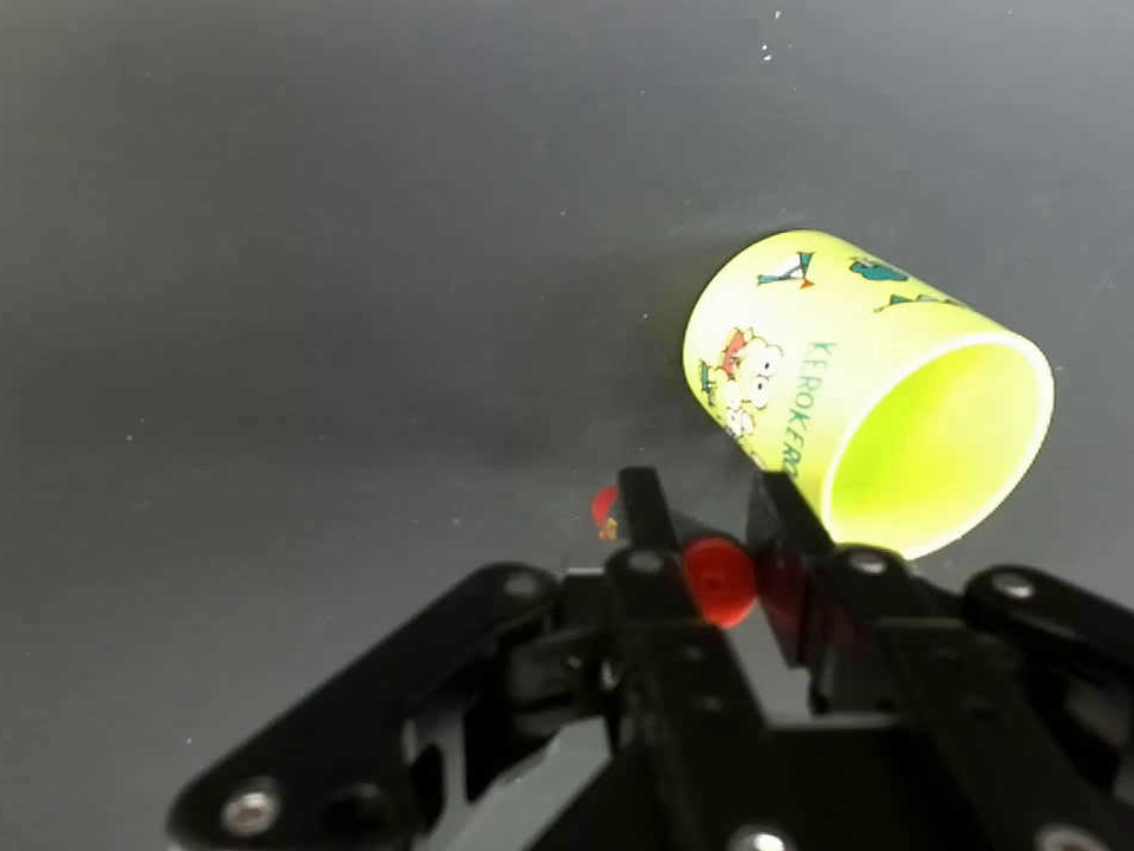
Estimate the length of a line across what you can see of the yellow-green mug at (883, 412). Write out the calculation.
Actual size ≈ 12.6 cm
Edges: (694, 307), (1014, 485)
Size in the image = √((1014 - 694)² + (485 - 307)²) = 366 px
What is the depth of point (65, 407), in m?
0.269
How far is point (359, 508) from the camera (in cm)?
32.7
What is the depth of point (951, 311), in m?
0.266
